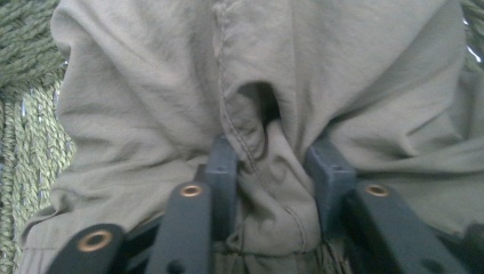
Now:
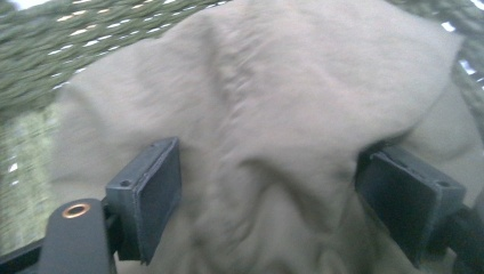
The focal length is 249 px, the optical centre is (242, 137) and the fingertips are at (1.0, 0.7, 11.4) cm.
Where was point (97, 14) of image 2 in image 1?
out of view
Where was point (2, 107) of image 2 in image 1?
[9, 82]
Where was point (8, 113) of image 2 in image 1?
[17, 88]
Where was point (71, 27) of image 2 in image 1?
out of view
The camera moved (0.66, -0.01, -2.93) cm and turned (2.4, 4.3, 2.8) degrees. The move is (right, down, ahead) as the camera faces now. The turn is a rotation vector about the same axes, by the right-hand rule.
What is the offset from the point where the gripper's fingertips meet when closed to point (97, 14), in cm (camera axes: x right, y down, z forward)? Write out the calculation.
In image 1: out of view, so can't triangulate
Estimated depth ≈ 16.8 cm
Right of the camera ≈ -9.9 cm
Down from the camera ≈ -8.4 cm
From the fingertips = (right, down, depth) - fingertips = (-9.9, -8.4, 16.8) - (1.0, 0.7, 11.4) = (-10.9, -9.1, 5.4) cm
Between the fingers? no
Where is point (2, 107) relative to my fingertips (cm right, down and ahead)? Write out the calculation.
In image 1: (9, 82)
Lens distortion: small
Without the rotation = (9, 82) rotated by (-2.4, -4.3, -2.8) degrees = (-29, 102)
Disparity in x = -29 - 2 = -31 px
Pixels from centre = -29 - 242 = -271 px
Depth = (focal length × move right - pixels from centre × move ahead) / disparity = (249 × 0.66 - (-271) × (-2.93)) / (-31) = (164.34 - 794.03) / (-31) = -629.69 / (-31) = 20.3 cm
Right of the camera = (x - centre x) × depth / focal length = (2 - 242) × 20.3 / 249 = -19.6 cm
Down from the camera = (y - centre y) × depth / focal length = (107 - 137) × 20.3 / 249 = -2.4 cm
From the fingertips = (right, down, depth) - fingertips = (-19.6, -2.4, 20.3) - (1.0, 0.7, 11.4) = (-20.6, -3.1, 8.9) cm
Between the fingers? no
